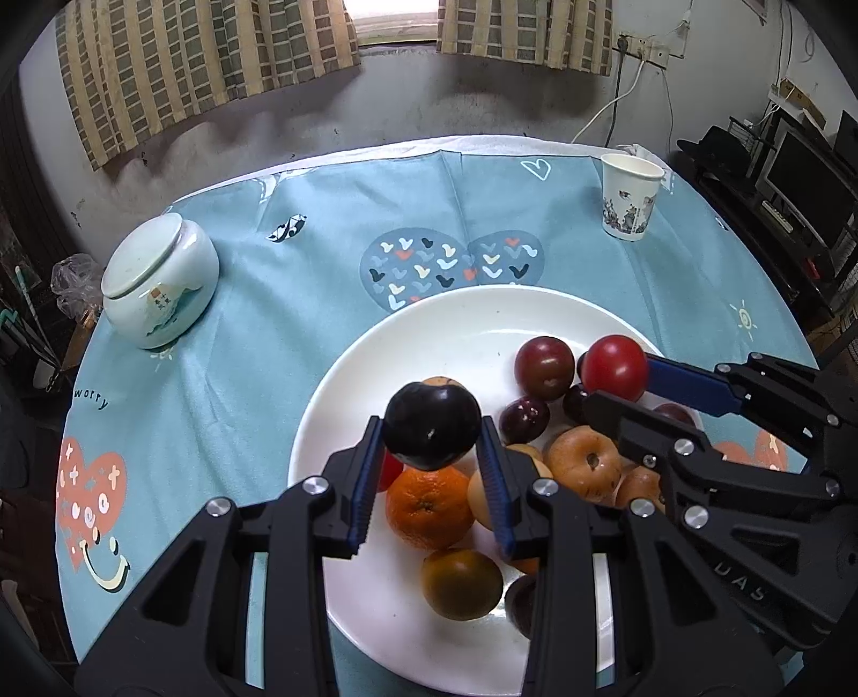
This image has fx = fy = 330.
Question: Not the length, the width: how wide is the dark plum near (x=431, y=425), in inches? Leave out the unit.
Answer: 1.3

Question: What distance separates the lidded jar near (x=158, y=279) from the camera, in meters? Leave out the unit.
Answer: 0.203

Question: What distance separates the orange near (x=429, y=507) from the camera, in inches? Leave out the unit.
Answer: 5.4

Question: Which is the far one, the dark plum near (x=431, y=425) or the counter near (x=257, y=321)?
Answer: counter

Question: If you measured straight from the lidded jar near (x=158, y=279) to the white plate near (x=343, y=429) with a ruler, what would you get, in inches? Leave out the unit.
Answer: 8.0

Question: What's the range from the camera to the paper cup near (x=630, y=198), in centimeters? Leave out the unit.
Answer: 26.4

